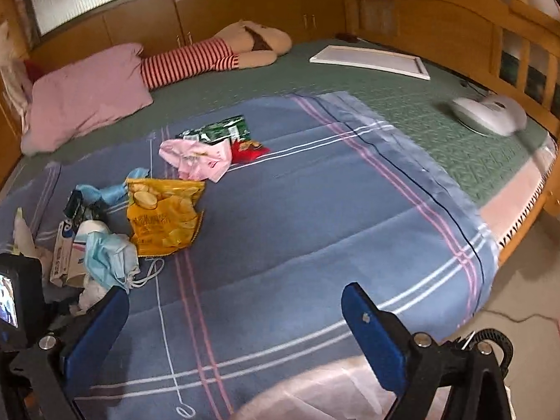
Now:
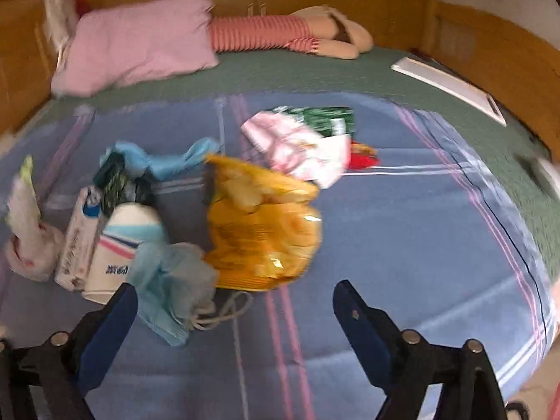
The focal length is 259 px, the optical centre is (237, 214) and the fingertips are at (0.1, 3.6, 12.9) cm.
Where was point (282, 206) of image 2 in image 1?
[169, 199]
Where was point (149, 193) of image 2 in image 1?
[102, 213]
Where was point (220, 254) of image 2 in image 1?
[138, 236]
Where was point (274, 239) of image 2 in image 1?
[171, 221]
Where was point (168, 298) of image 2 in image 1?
[108, 264]
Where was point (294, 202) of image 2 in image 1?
[179, 195]
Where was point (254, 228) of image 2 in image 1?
[158, 217]
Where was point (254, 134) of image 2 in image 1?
[166, 156]
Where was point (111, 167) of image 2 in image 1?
[74, 200]
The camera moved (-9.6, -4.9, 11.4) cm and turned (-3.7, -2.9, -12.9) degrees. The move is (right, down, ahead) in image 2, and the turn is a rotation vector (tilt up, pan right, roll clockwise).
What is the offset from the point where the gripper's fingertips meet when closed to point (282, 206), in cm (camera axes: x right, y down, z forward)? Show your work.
Match in image 1: (169, 199)
Lens distortion: small
With the camera's turn undone = (169, 199) rotated by (3.7, 2.9, 12.9) degrees = (189, 169)
Parallax in x = 189 - 282 = -93 px
Pixels from centre = 189 - 237 = -48 px
Depth = (focal length * move right - pixels from centre * move ahead) / parallax = (259 * (-9.6) - (-48) * 11.4) / (-93) = (-2486.4 - (-547.2)) / (-93) = -1939.2 / (-93) = 20.9 cm
Right of the camera = (x - centre x) * depth / focal length = (282 - 237) * 20.9 / 259 = 3.6 cm
Down from the camera = (y - centre y) * depth / focal length = (206 - 214) * 20.9 / 259 = -0.6 cm
From the fingertips = (right, down, depth) - fingertips = (3.6, -0.6, 20.9) - (0.1, 3.6, 12.9) = (3.5, -4.2, 8.0) cm
Between the fingers? no
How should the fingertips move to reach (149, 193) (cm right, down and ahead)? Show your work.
Match in image 1: (102, 213)
Lens distortion: too large to triangulate
Depth by eye ≈ 26.2 cm
Right of the camera ≈ -9.3 cm
Down from the camera ≈ -2.2 cm
From the fingertips = (right, down, depth) - fingertips = (-9.3, -2.2, 26.2) - (0.1, 3.6, 12.9) = (-9.4, -5.8, 13.3) cm
Between the fingers? no
